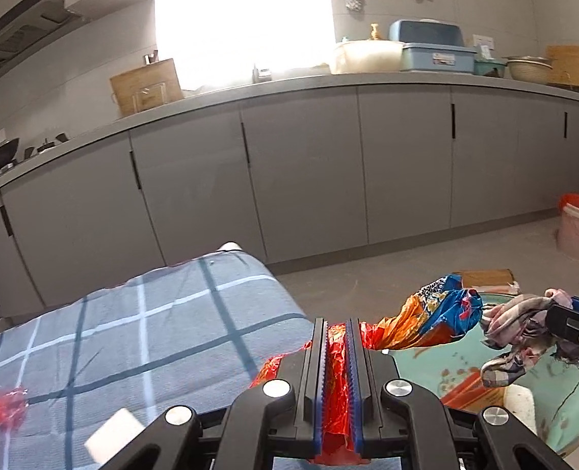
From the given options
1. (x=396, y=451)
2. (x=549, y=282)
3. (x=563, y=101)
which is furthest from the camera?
(x=563, y=101)

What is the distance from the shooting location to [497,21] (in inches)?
53.51

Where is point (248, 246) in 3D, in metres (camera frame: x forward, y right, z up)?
(1.238, -0.163, -0.043)

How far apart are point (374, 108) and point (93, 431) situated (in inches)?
46.41

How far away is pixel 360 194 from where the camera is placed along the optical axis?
1.198m

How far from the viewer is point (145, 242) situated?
118.1cm

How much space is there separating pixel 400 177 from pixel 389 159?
0.307 feet

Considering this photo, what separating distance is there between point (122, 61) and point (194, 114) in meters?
0.854

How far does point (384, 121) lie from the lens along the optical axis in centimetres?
108.4

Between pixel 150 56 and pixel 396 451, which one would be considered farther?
pixel 150 56

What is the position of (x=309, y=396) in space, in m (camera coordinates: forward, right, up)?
(0.075, 0.004, -0.042)

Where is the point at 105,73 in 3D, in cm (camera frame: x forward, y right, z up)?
(134.7, -104.2, 88.7)

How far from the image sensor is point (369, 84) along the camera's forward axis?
40.24 inches

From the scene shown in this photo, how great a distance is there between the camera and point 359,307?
1.071m

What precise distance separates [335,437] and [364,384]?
2.9 cm

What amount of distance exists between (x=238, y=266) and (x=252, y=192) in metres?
0.734

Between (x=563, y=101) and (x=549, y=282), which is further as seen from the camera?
(x=563, y=101)

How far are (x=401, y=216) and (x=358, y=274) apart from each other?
12.01 inches

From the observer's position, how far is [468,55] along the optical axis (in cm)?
117.3

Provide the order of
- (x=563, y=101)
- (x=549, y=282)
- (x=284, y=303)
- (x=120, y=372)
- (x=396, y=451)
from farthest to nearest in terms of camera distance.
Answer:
1. (x=563, y=101)
2. (x=549, y=282)
3. (x=284, y=303)
4. (x=120, y=372)
5. (x=396, y=451)

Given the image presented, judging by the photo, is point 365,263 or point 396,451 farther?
point 365,263

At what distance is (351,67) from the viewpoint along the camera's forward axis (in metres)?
1.035

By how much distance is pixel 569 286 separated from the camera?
86.8 centimetres
